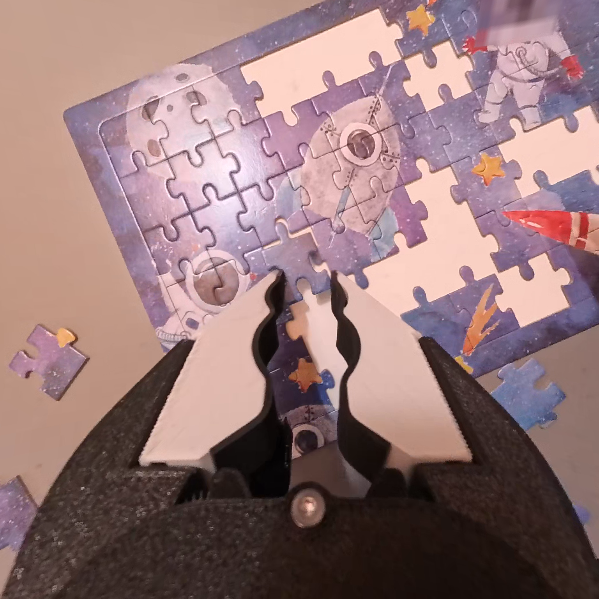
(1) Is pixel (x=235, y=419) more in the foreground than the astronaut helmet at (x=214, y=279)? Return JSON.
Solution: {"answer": true}
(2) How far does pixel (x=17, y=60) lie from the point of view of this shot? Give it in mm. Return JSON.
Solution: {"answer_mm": 176}
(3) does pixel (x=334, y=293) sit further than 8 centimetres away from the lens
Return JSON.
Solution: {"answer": true}
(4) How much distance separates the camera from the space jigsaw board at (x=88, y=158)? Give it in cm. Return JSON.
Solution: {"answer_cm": 17.2}
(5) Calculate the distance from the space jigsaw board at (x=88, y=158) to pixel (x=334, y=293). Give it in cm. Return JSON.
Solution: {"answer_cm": 15.2}
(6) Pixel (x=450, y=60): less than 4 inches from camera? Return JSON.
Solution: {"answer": false}
